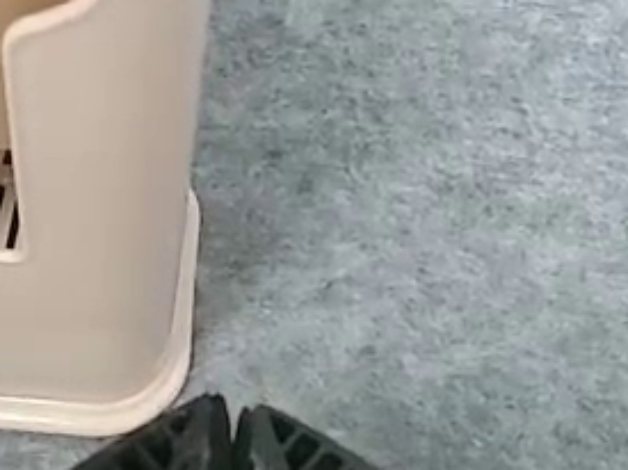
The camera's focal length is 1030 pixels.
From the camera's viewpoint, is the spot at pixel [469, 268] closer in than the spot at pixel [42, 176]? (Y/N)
N.

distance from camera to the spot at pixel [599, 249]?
22.0 centimetres.

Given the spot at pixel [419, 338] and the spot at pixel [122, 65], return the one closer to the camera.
The spot at pixel [122, 65].

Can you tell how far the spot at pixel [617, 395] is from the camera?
20.2 centimetres.

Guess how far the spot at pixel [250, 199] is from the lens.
21.5 centimetres.

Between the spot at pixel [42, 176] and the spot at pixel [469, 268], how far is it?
10.5 centimetres.

